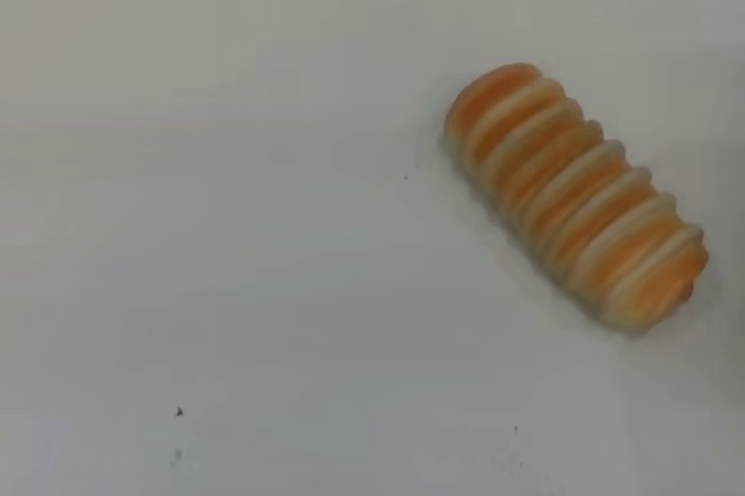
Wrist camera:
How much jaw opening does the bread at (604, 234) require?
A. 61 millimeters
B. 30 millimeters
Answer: A
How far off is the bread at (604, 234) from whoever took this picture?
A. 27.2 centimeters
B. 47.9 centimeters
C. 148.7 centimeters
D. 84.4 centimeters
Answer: B
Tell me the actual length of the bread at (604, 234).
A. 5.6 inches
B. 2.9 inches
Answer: A
